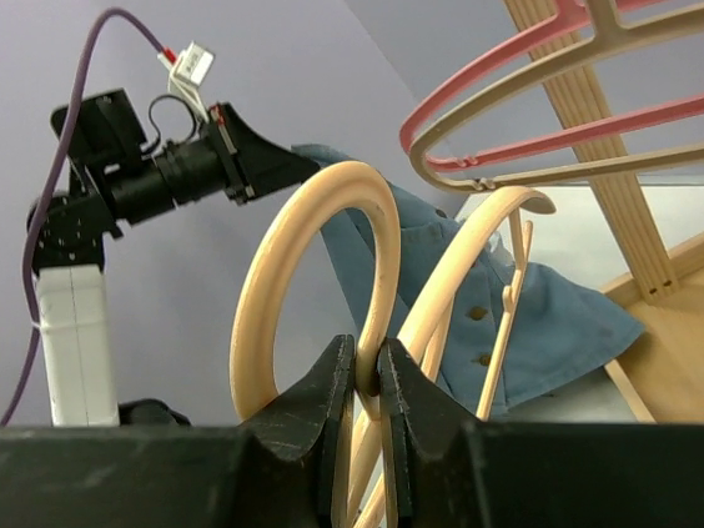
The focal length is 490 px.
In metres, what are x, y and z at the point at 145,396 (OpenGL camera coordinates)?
(-0.341, -0.219, -0.814)

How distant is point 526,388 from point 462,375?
8.9 cm

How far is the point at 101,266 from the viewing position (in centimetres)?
46.3

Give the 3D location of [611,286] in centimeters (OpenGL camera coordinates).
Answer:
(36.8, -3.2, -68.1)

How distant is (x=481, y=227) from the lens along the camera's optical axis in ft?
0.507

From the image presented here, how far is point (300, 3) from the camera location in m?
0.887

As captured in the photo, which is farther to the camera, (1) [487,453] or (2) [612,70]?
(2) [612,70]

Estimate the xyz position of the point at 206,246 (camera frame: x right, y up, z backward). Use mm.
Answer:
(-246, 29, -843)

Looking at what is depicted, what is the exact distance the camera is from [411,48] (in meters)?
0.950

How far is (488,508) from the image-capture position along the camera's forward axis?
0.033 meters

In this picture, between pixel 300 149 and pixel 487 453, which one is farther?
pixel 300 149

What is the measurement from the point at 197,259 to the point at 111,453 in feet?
2.759

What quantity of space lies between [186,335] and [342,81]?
55.5cm

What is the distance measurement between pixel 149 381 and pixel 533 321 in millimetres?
617

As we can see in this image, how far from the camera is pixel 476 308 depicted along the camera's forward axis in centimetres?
69.8

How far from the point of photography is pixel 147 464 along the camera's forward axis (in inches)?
1.25

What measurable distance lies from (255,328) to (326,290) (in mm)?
904

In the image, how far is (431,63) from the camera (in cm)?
95.3

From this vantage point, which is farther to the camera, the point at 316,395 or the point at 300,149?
the point at 300,149

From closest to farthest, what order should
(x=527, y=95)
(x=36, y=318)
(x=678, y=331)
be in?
(x=36, y=318) → (x=678, y=331) → (x=527, y=95)

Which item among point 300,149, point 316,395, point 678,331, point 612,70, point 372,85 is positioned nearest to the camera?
point 316,395

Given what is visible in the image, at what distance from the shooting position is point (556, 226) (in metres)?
0.892

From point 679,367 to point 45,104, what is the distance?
0.930 meters
